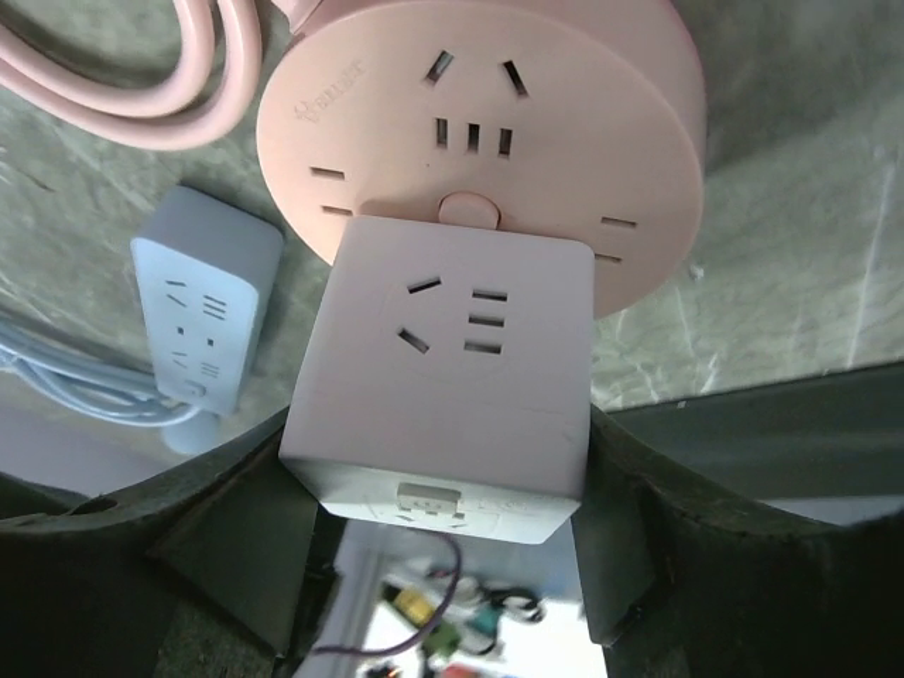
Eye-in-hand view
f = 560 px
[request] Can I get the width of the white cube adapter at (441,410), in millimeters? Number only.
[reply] 58
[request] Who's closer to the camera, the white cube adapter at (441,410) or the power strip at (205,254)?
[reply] white cube adapter
